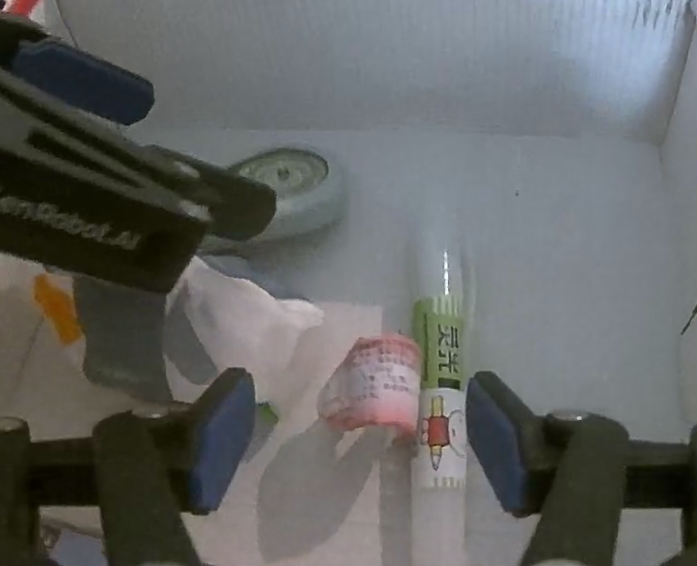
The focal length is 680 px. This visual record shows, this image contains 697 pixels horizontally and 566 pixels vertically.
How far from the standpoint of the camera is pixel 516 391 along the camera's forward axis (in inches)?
9.20

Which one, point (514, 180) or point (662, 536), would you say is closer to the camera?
point (662, 536)

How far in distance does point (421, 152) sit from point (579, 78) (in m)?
0.077

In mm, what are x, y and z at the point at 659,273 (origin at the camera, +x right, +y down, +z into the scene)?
(122, -2, 247)

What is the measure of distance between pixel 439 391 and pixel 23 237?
148 mm

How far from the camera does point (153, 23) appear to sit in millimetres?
267

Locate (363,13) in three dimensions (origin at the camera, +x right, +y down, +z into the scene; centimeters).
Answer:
(0.5, -10.5, 25.0)

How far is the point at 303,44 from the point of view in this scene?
268 mm

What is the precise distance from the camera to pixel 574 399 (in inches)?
9.00

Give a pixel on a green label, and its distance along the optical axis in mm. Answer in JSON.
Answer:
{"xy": [442, 362], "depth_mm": 226}

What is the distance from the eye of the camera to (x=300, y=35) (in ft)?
0.869

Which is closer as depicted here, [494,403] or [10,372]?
[494,403]

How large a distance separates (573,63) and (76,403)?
0.240m

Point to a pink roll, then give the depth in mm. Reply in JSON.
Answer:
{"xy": [373, 380], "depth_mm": 198}

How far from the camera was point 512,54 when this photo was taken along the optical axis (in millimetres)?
255

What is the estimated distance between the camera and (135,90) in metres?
0.208

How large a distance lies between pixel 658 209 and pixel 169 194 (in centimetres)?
20.9

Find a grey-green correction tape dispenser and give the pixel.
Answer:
(292,189)

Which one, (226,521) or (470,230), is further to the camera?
(470,230)

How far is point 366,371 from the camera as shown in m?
0.200
